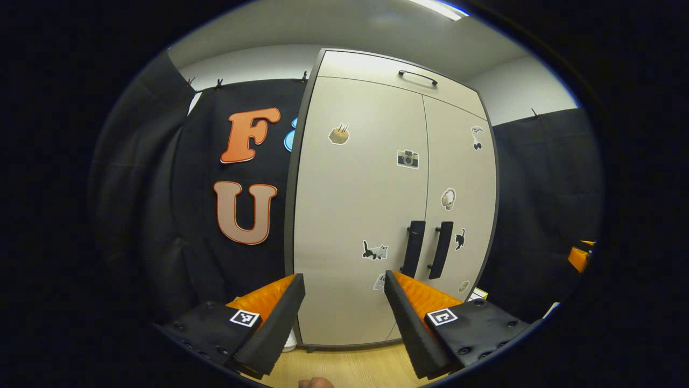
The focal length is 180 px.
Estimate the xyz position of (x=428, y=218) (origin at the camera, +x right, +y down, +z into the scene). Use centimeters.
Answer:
(17.0, 4.8, 31.3)

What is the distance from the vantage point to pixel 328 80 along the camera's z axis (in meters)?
0.307

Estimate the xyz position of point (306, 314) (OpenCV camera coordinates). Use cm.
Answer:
(-8.3, 29.6, 29.1)

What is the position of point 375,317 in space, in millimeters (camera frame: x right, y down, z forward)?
(76, 321, 308)

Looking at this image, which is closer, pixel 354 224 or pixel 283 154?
pixel 354 224

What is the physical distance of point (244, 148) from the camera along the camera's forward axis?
27.13 inches

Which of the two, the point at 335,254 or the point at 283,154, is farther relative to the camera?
the point at 283,154

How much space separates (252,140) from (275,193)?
0.325 m

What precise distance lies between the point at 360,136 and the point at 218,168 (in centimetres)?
72.8

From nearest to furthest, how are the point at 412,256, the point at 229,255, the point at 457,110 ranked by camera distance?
1. the point at 412,256
2. the point at 457,110
3. the point at 229,255

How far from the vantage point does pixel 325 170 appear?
0.975 ft

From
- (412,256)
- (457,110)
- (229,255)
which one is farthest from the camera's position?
(229,255)

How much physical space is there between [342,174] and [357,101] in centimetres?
18.6

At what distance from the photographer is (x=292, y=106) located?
76.5cm

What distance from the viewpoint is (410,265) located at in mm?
269

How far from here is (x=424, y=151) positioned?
1.037ft

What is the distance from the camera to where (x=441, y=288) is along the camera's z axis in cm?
31.7

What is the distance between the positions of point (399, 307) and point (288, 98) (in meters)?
1.038

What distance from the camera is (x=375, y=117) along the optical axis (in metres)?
0.310

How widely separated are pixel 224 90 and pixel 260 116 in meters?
0.459

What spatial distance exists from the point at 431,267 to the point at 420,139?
0.300 metres

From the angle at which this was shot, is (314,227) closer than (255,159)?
Yes

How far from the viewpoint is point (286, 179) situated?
28.02 inches
